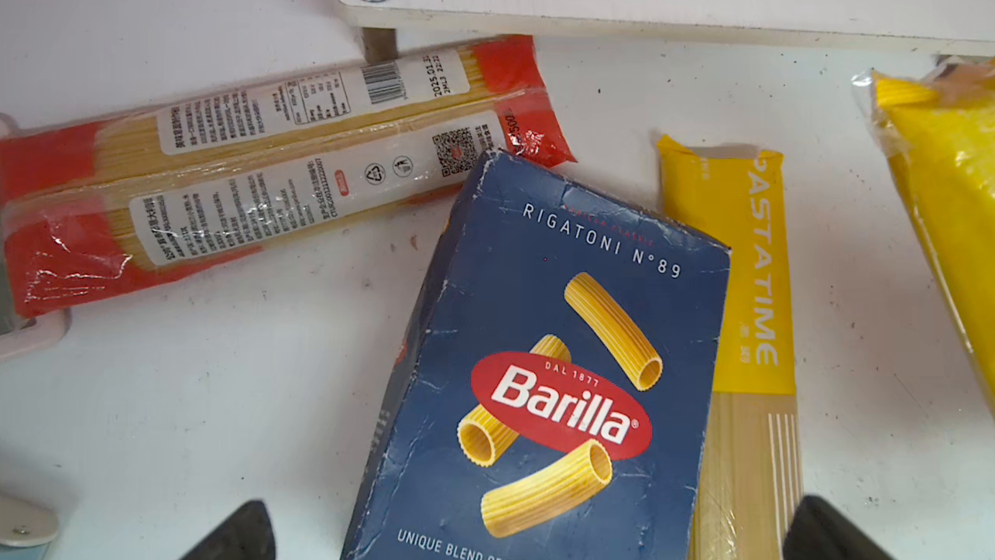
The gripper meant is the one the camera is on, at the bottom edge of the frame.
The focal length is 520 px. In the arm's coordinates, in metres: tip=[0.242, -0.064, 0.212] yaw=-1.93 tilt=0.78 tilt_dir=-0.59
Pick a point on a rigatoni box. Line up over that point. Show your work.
Rigatoni box: pixel (543, 394)
Spot straight below the gripper: (453, 463)
Offset right in the image ≈ 0.040 m
Offset up in the image ≈ 0.026 m
Image right, in the arm's axes = (cos(yaw), sin(yaw)) = (cos(-1.93), sin(-1.93)) = (-0.352, -0.936)
Image up, in the arm's axes = (-sin(yaw), cos(yaw)) = (0.936, -0.352)
Move = offset right * image right + offset up * image up = 0.040 * (-0.352, -0.936) + 0.026 * (0.936, -0.352) = (0.010, -0.047) m
Target = tip + move = (0.242, -0.064) + (0.010, -0.047) = (0.252, -0.111) m
Length of the move = sqrt(0.010^2 + (-0.047)^2) = 0.048 m
Lined up before the move (within 0.02 m)? 0.048 >= 0.02, so no
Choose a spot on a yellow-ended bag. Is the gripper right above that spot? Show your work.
Yellow-ended bag: pixel (743, 425)
Spot straight below the gripper: (453, 463)
Offset right in the image ≈ 0.167 m
Offset up in the image ≈ 0.010 m
Image right, in the arm's axes = (cos(yaw), sin(yaw)) = (cos(-1.93), sin(-1.93)) = (-0.352, -0.936)
Image up, in the arm's axes = (-sin(yaw), cos(yaw)) = (0.936, -0.352)
Move = offset right * image right + offset up * image up = 0.167 * (-0.352, -0.936) + 0.010 * (0.936, -0.352) = (-0.049, -0.160) m
Target = tip + move = (0.242, -0.064) + (-0.049, -0.160) = (0.193, -0.224) m
Length of the move = sqrt((-0.049)^2 + (-0.160)^2) = 0.167 m
Lined up (within 0.02 m)? 0.167 >= 0.02, so no
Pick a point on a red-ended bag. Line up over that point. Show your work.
Red-ended bag: pixel (261, 159)
Spot straight below the gripper: (453, 463)
Offset right in the image ≈ -0.099 m
Offset up in the image ≈ 0.137 m
Image right, in the arm's axes = (cos(yaw), sin(yaw)) = (cos(-1.93), sin(-1.93)) = (-0.352, -0.936)
Image up, in the arm's axes = (-sin(yaw), cos(yaw)) = (0.936, -0.352)
Move = offset right * image right + offset up * image up = -0.099 * (-0.352, -0.936) + 0.137 * (0.936, -0.352) = (0.163, 0.044) m
Target = tip + move = (0.242, -0.064) + (0.163, 0.044) = (0.405, -0.020) m
Length of the move = sqrt(0.163^2 + 0.044^2) = 0.169 m
Lined up before the move (within 0.02 m)? 0.169 >= 0.02, so no
